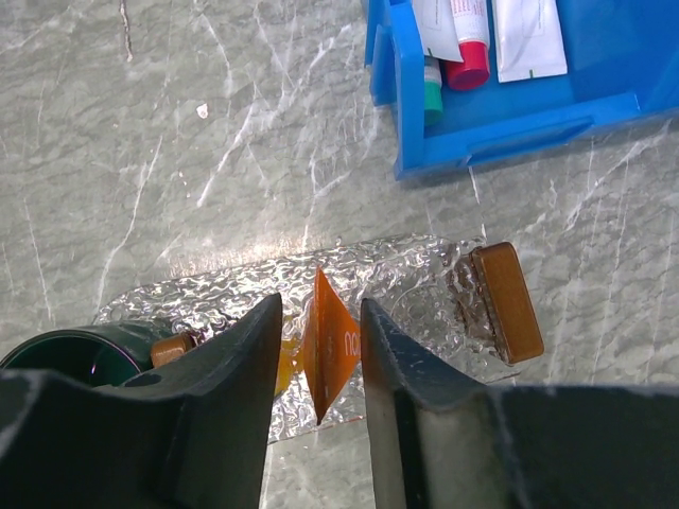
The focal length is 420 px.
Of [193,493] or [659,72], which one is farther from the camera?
[659,72]

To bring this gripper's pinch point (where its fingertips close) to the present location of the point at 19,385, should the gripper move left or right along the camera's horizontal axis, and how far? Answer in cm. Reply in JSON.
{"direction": "left", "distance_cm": 2.1}

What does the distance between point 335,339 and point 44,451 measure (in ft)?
0.345

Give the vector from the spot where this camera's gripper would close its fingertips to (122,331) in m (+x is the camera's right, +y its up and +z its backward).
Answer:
(-0.111, -0.022, -0.073)

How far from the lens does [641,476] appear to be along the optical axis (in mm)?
30

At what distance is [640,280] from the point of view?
28.4cm

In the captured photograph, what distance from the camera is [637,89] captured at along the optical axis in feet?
0.764

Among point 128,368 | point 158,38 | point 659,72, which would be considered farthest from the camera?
point 158,38

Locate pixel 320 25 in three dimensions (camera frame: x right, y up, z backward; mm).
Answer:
(-12, 167, -297)

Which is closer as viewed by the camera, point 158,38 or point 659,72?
point 659,72

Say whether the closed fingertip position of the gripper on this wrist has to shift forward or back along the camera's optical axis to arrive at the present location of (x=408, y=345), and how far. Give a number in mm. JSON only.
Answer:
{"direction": "back", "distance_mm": 51}

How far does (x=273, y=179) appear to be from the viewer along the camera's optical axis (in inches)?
11.55

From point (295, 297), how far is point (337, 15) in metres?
0.205

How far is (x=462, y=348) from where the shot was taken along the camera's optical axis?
0.931 ft

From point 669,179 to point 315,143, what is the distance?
0.817 feet

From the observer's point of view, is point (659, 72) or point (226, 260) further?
point (226, 260)

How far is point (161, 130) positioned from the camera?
0.297 meters

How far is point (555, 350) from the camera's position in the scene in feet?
0.929

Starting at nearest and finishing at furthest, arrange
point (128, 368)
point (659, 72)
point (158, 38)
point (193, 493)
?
point (193, 493)
point (659, 72)
point (128, 368)
point (158, 38)

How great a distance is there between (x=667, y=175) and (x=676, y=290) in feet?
0.262

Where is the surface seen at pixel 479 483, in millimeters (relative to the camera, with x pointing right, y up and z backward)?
(13, -21, -38)

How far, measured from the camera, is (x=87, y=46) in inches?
11.85

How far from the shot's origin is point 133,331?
229 millimetres

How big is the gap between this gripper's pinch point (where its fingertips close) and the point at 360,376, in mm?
149

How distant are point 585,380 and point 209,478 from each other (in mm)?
289

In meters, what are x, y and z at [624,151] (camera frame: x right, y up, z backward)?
(0.201, 0.075, -0.288)

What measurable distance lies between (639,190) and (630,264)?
52mm
